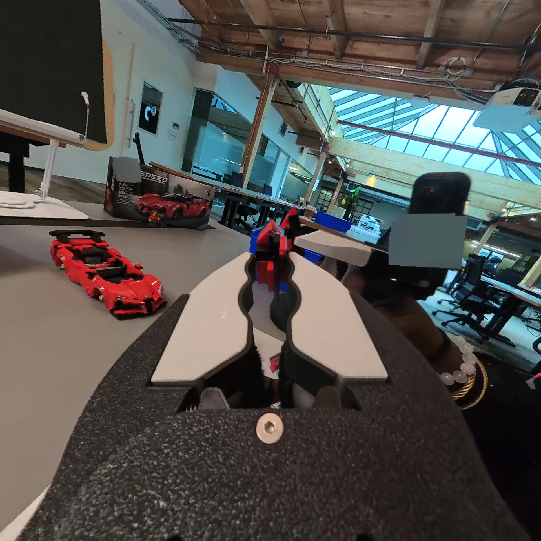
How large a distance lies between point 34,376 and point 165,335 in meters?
0.181

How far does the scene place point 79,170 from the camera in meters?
3.911

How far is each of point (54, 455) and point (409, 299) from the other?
27.4 cm

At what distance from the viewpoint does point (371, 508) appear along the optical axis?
1.55 inches

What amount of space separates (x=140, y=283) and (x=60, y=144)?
1660 millimetres

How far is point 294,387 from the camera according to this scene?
0.215 metres

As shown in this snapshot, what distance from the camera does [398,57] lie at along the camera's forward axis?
11.057 ft

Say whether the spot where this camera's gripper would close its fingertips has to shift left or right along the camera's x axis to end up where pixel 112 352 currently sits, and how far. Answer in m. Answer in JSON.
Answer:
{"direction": "left", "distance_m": 0.148}

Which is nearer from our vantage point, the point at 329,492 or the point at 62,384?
the point at 329,492

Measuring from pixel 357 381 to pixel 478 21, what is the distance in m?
4.571

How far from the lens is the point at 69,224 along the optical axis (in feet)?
1.474

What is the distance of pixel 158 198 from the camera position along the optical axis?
626 mm

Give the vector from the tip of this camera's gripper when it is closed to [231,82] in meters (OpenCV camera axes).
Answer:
(-0.852, -4.091, 4.811)

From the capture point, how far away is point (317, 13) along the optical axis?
3.251 m

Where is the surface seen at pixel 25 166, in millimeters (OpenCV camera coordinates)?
(-3728, -1587, 3450)

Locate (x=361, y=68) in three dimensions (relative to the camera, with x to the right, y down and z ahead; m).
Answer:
(1.377, -3.069, 3.450)

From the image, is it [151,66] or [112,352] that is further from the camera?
[151,66]

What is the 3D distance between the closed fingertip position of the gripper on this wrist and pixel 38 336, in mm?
225

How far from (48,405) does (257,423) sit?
0.634 feet

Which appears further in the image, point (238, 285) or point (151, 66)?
point (151, 66)

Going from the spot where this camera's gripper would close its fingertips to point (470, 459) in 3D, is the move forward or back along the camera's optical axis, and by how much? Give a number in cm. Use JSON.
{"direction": "back", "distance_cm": 9.6}

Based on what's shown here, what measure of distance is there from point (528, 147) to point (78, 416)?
729.2cm

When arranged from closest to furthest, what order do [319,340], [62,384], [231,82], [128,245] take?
[319,340] → [62,384] → [128,245] → [231,82]

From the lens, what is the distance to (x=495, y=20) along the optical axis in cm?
255.9

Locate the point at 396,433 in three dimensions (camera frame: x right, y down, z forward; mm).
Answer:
(27, 35, 49)

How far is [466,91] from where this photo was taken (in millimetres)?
3066

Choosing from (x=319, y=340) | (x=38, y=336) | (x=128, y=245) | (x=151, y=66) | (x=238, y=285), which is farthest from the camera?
(x=151, y=66)
